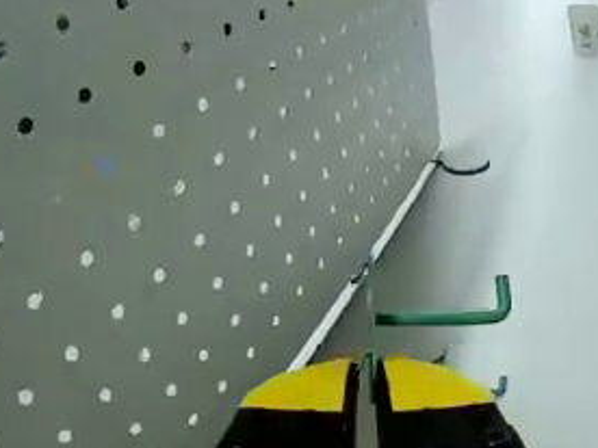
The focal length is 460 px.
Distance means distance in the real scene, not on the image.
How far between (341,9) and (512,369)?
0.246m

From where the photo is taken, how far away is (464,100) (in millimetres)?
577

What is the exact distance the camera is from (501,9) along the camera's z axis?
103.2 cm

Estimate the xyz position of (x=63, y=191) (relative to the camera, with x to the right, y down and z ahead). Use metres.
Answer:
(-0.080, -0.008, 0.141)

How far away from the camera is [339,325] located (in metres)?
0.313

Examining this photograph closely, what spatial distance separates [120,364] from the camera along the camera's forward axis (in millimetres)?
172

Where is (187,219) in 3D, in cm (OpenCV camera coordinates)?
(-4.8, -0.1, 19.3)

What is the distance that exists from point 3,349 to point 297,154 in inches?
7.09

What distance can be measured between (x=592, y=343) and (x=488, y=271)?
99mm

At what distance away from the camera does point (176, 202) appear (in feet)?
0.607

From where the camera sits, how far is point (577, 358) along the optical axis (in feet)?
0.765

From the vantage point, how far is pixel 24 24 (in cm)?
11.4

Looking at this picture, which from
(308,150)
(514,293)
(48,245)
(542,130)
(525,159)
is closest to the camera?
(48,245)

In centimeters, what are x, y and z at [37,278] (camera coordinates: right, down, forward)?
(-8.9, 2.2, 13.7)

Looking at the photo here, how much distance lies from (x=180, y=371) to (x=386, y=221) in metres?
0.223

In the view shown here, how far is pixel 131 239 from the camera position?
16.9cm

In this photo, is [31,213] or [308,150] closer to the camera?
[31,213]

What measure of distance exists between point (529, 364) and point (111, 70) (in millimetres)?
264

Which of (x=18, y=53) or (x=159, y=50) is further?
(x=159, y=50)

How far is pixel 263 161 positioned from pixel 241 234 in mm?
38

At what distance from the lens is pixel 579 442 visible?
0.625 feet

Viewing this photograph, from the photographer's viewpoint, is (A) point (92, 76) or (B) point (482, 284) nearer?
(A) point (92, 76)

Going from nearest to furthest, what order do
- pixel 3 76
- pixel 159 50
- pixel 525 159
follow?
1. pixel 3 76
2. pixel 159 50
3. pixel 525 159
